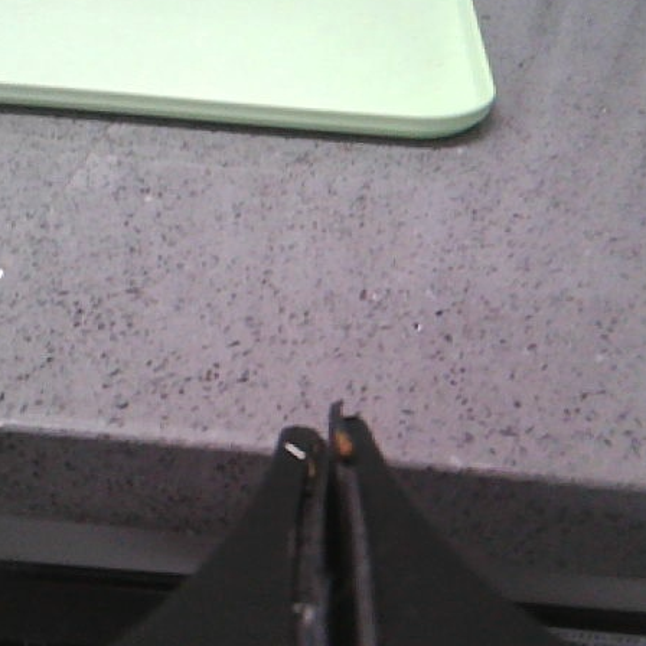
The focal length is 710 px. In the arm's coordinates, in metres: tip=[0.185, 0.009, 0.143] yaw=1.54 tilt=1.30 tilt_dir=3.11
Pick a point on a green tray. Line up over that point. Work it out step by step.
Green tray: at (172, 36)
Spot straight below the gripper: (329, 611)
Offset right in the image: about -0.078 m
Offset up in the image: about 0.305 m
Image right, in the arm's axes = (cos(yaw), sin(yaw)) = (cos(1.54), sin(1.54)) = (0.031, 1.000)
Image up, in the arm's axes = (-sin(yaw), cos(yaw)) = (-1.000, 0.031)
Move = offset right * image right + offset up * image up = -0.078 * (0.031, 1.000) + 0.305 * (-1.000, 0.031) = (-0.307, -0.069) m
Goal = tip + move = (0.185, 0.009) + (-0.307, -0.069) = (-0.122, -0.060) m
Length of the move = sqrt((-0.307)^2 + (-0.069)^2) = 0.315 m
Lined up already (within 0.02 m)? 0.315 >= 0.02, so no
